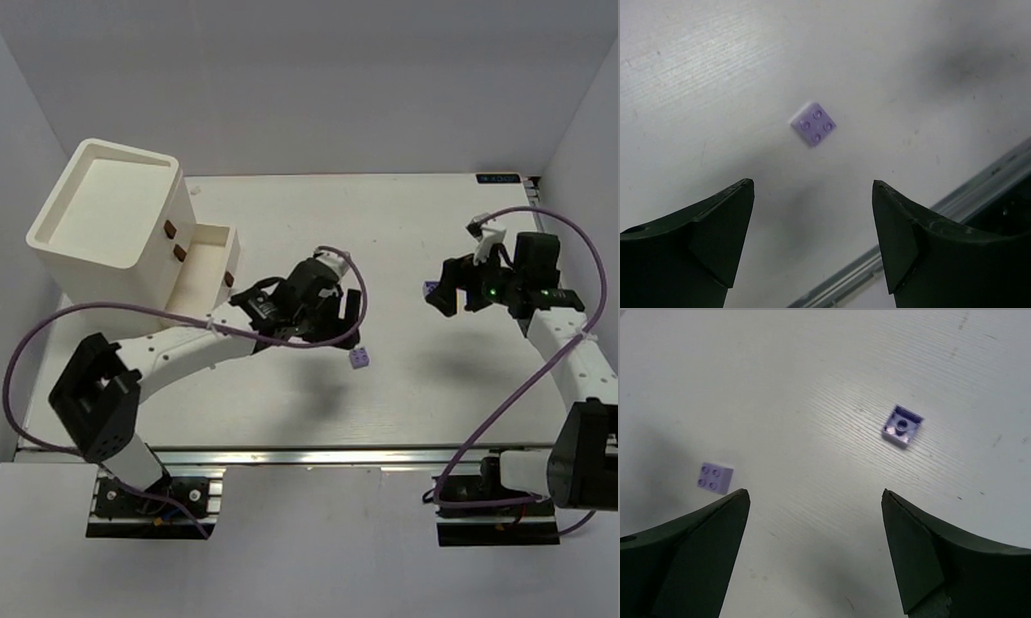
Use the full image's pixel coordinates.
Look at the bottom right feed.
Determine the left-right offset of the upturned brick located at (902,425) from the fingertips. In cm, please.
Something like 8.7 centimetres right.
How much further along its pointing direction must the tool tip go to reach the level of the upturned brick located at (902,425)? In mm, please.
About 120 millimetres, forward only.
